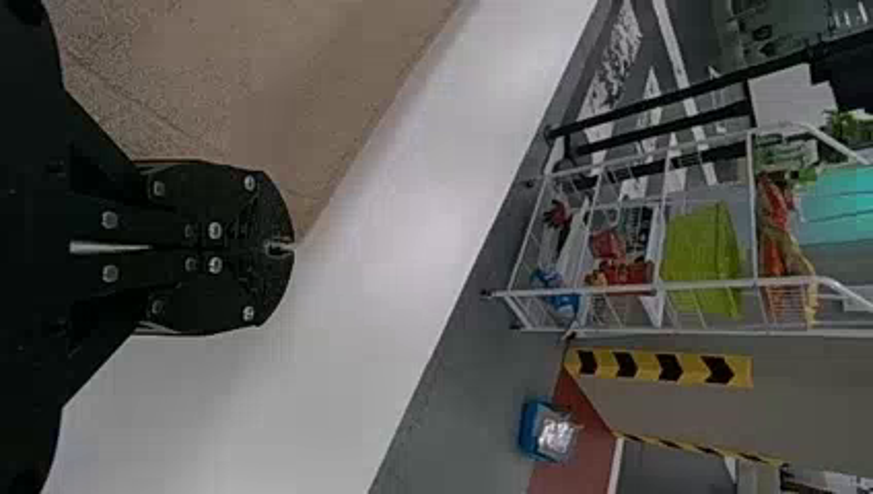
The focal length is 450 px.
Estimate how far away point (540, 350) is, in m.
2.13
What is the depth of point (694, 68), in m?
6.33
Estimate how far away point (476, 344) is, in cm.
175.7
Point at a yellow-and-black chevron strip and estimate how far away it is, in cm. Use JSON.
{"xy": [692, 369], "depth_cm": 191.7}
